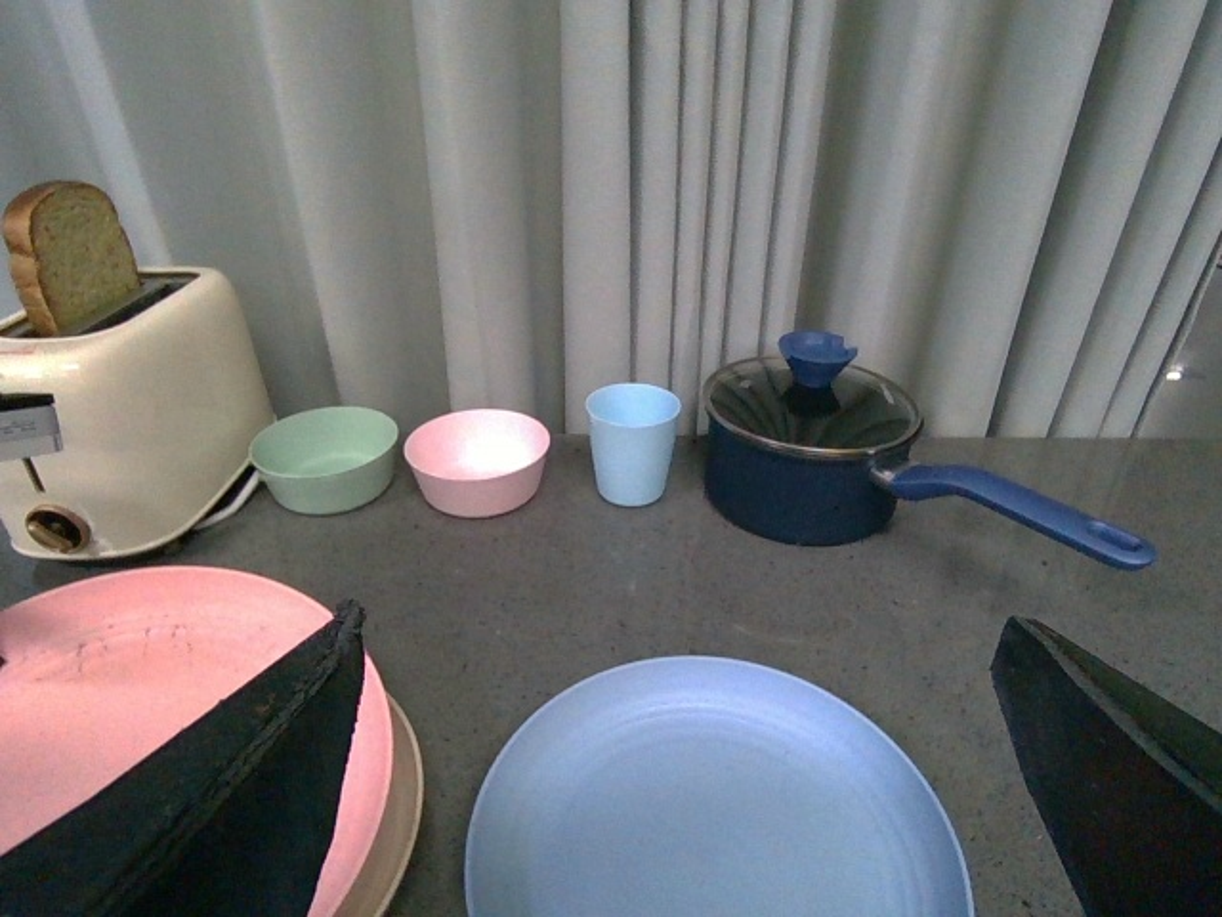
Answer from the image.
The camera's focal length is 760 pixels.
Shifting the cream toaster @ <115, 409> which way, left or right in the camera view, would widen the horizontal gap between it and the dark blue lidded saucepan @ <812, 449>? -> Left.
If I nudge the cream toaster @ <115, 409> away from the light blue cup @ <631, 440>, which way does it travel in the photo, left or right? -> Left.
